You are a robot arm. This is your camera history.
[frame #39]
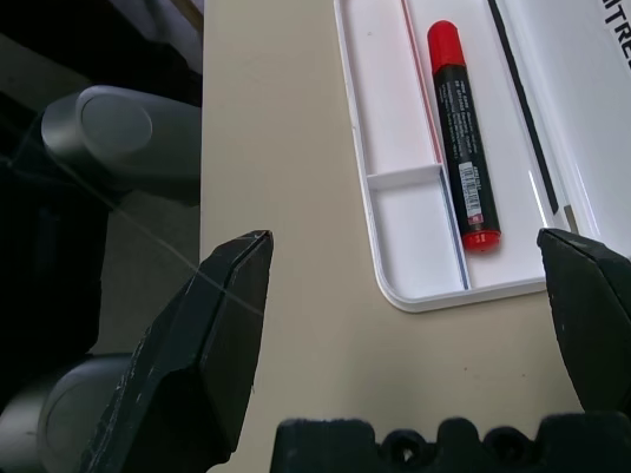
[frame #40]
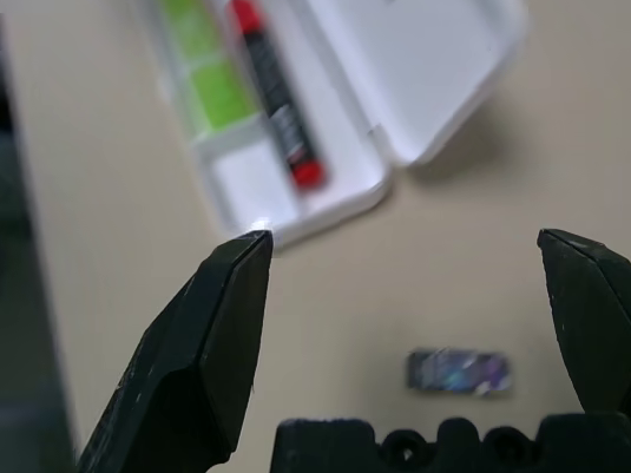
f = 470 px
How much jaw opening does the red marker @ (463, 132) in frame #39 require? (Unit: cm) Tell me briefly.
Probably around 1.8 cm.
